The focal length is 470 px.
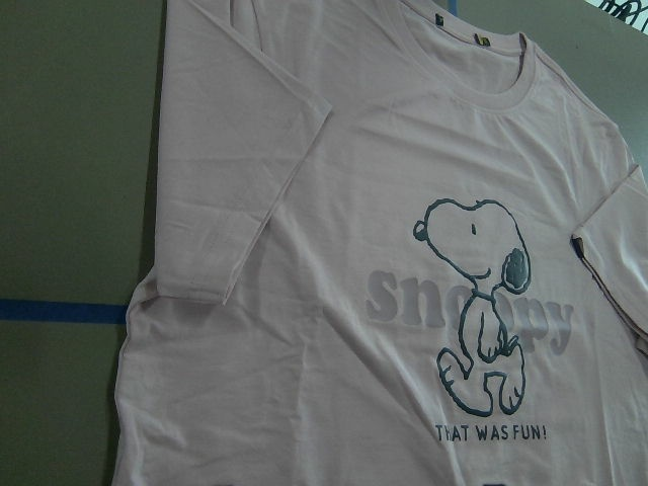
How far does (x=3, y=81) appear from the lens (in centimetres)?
25.2

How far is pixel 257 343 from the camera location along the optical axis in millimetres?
277

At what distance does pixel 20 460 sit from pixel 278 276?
15.8 cm

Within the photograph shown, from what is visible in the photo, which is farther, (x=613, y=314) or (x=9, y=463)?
(x=613, y=314)

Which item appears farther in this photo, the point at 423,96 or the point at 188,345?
the point at 423,96

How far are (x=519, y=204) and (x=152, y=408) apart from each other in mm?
338

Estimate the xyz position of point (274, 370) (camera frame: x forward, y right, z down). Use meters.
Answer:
(0.279, -0.029, 0.074)

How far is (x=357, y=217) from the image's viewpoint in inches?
13.16

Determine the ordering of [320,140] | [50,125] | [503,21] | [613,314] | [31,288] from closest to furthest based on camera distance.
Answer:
[31,288] < [50,125] < [320,140] < [613,314] < [503,21]

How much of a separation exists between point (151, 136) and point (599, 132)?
1.516ft

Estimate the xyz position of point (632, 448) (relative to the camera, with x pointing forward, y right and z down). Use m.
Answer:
(0.409, 0.269, 0.177)

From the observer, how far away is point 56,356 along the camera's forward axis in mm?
233

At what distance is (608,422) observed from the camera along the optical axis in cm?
40.3

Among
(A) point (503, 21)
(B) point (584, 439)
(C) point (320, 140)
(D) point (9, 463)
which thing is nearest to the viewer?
(D) point (9, 463)

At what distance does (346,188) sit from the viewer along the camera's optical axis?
1.103ft

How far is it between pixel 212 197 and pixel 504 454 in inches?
10.87

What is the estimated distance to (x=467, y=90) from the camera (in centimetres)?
42.2

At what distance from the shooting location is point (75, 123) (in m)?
0.26

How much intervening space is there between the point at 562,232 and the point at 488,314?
5.17 inches

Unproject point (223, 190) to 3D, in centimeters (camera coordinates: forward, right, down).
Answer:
(29.1, -6.3, -3.4)

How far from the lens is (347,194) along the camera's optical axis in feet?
1.10

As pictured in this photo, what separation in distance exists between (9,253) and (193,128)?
0.12 meters

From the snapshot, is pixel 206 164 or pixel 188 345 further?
pixel 206 164
